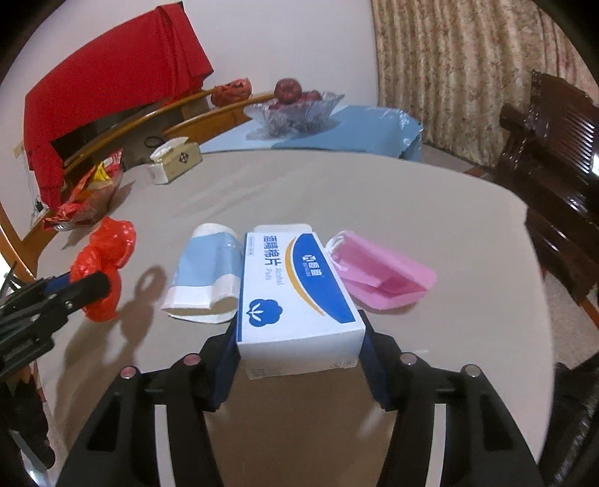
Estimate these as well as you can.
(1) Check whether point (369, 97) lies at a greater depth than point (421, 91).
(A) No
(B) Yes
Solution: B
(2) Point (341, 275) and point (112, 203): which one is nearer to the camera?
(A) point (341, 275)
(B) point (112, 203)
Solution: A
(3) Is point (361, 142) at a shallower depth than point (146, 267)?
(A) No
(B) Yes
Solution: A
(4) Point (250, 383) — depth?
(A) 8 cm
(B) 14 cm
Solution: B
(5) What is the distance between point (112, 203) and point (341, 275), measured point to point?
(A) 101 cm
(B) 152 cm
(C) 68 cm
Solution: C
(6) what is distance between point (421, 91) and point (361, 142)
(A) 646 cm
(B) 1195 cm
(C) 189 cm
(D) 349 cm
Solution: C
